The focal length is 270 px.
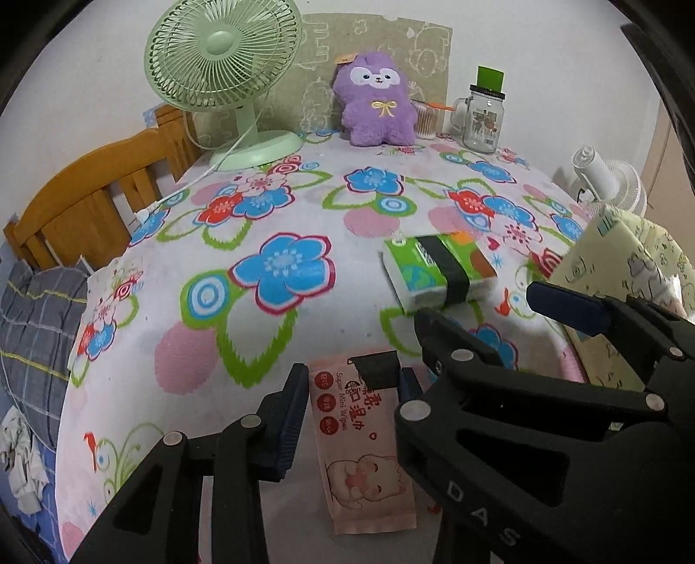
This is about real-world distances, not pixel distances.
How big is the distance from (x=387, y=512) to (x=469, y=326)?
131mm

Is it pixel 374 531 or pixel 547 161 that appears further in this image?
pixel 547 161

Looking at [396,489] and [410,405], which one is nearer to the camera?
[410,405]

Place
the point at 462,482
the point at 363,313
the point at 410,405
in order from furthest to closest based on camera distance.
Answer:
1. the point at 363,313
2. the point at 410,405
3. the point at 462,482

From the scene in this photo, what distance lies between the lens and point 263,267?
20.9 cm

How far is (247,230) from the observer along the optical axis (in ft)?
0.80

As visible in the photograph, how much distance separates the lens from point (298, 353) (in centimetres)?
16.0

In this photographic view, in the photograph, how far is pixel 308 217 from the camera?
25.6cm

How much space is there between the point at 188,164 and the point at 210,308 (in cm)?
46.4

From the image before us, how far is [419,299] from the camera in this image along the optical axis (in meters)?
0.17

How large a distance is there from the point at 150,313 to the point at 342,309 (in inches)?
6.43

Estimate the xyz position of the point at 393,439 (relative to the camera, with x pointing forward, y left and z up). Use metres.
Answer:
(0.097, -0.017, -0.055)

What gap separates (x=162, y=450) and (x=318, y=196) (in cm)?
28.3

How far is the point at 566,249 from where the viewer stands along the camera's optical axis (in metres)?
0.23

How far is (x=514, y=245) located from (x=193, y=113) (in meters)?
0.63

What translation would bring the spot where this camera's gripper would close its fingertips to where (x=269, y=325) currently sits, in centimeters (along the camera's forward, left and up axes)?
(4.3, 5.5, 2.0)

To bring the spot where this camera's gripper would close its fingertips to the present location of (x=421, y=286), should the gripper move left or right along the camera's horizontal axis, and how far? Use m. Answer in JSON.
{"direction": "right", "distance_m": 0.045}

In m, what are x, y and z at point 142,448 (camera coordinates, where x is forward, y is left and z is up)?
(0.111, 0.132, -0.092)

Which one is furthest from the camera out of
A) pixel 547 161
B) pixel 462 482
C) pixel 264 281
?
pixel 547 161

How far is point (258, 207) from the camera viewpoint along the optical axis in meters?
0.27

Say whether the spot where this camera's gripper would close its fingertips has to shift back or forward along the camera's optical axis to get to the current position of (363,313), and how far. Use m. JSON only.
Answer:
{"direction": "forward", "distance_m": 0.049}

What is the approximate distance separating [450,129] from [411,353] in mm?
542

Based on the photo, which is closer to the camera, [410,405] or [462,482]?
[462,482]

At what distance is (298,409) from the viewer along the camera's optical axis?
87mm

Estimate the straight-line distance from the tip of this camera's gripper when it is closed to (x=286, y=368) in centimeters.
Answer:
4.5

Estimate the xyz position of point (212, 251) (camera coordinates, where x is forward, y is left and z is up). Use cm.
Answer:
(22.6, 13.1, 4.9)

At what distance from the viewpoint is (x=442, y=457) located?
0.05 m
